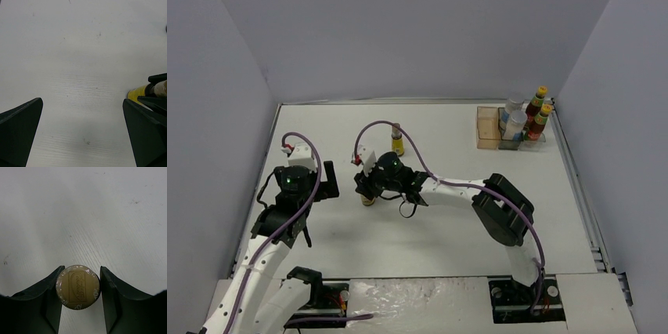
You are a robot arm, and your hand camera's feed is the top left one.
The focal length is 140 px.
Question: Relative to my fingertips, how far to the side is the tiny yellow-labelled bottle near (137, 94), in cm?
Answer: right by 10.2cm

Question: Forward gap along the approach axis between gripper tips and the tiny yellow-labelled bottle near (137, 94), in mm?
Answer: 72mm

